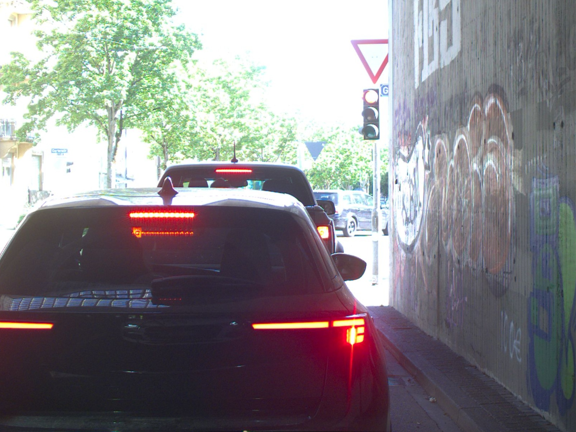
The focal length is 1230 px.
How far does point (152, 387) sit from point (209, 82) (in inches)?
2491

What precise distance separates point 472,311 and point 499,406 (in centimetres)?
241

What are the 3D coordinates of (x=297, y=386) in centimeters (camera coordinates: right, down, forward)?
(3, 60, 434)

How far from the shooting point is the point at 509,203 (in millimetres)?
9195

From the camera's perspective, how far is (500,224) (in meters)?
9.44

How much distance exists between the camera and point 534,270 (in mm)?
8320

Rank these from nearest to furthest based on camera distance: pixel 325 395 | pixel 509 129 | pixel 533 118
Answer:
pixel 325 395 < pixel 533 118 < pixel 509 129

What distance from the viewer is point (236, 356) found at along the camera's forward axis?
4502mm

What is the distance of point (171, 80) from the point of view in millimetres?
56006

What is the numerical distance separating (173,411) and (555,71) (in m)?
4.27

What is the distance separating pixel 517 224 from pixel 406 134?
6563 millimetres

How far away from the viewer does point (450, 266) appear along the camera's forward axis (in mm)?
11864

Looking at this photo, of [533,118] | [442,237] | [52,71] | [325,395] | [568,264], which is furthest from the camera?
[52,71]

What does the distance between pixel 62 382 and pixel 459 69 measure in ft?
24.9

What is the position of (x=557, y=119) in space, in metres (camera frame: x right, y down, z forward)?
(1.67, -0.59, 7.65)

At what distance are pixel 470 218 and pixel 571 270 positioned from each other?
3.40m

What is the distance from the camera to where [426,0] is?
1351 cm

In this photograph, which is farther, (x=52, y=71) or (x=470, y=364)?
(x=52, y=71)

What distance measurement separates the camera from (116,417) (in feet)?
14.0

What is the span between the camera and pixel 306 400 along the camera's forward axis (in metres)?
4.33

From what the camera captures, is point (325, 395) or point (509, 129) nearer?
point (325, 395)

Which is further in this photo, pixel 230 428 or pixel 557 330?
pixel 557 330

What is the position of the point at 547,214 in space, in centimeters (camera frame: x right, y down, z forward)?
(167, -1, 796)
